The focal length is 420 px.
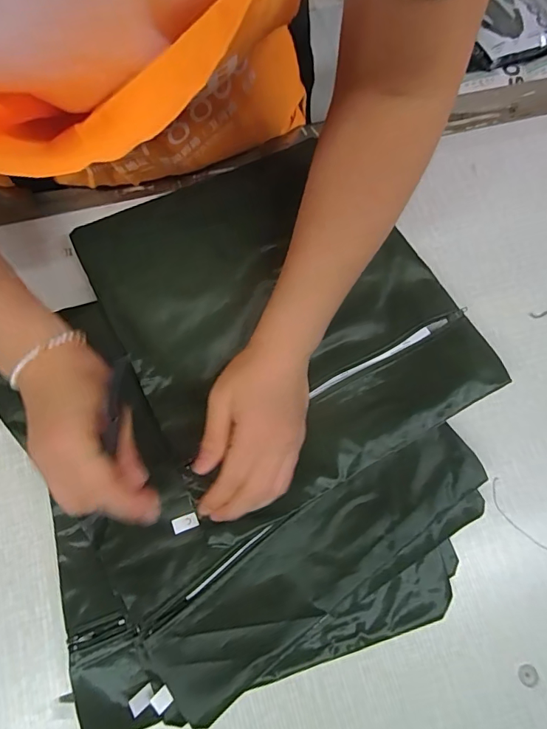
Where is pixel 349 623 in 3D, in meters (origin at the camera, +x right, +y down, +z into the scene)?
(0.054, 0.185, 0.303)

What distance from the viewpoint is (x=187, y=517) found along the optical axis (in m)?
0.32

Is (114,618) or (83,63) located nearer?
(83,63)

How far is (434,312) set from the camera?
0.36 metres

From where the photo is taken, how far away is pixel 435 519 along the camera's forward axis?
1.014ft

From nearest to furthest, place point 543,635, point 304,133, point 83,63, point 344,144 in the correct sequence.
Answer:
point 83,63 < point 344,144 < point 543,635 < point 304,133

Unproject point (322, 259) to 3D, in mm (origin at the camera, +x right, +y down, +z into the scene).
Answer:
(33, -72, 288)

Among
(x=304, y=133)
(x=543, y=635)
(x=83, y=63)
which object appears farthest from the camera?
(x=304, y=133)

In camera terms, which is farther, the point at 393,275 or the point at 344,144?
the point at 393,275

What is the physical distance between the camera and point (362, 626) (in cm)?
30.1

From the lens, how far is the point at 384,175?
269mm

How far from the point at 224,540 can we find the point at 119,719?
0.427 ft

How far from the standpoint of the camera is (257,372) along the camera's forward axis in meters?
0.30

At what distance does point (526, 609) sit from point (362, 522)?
0.461 ft

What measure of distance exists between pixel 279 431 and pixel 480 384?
0.539 ft

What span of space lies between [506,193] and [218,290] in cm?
30.7

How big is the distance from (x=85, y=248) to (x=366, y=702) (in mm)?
409

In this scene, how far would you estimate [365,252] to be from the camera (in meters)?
0.29

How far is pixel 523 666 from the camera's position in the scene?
30.6cm

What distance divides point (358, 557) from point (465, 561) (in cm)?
8.9

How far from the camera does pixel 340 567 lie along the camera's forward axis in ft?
0.99

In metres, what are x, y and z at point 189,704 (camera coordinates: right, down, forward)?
(-0.053, 0.215, 0.271)

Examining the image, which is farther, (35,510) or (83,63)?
(35,510)
